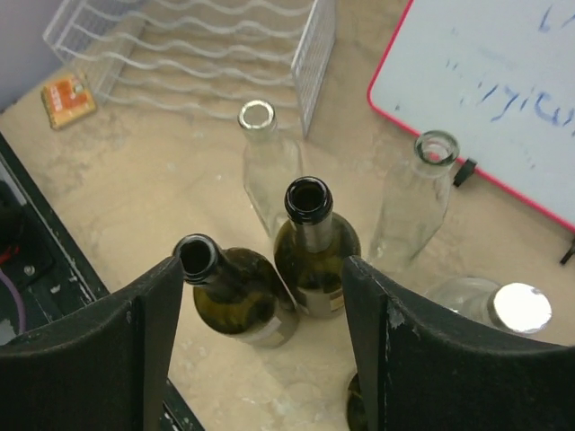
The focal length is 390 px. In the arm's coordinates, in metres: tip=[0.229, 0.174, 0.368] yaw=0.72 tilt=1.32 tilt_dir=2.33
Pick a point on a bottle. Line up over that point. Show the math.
Bottle: at (318, 240)
Spot straight below the gripper: (314, 353)
Error right in the image: about 0.019 m
Error up in the image: about 0.047 m
Image right, in the arm's axes = (cos(yaw), sin(yaw)) = (cos(0.72), sin(0.72)) = (0.752, 0.659)
Image up, in the arm's axes = (-sin(yaw), cos(yaw)) = (-0.659, 0.752)
Move = error right * image right + error up * image up = 0.019 * (0.752, 0.659) + 0.047 * (-0.659, 0.752) = (-0.017, 0.048) m
Target = tip + move = (0.229, 0.174) + (-0.017, 0.048) = (0.212, 0.222) m
Length of the move = sqrt((-0.017)^2 + 0.048^2) = 0.051 m
Lined up to begin with (within 0.02 m)? 0.051 >= 0.02, so no
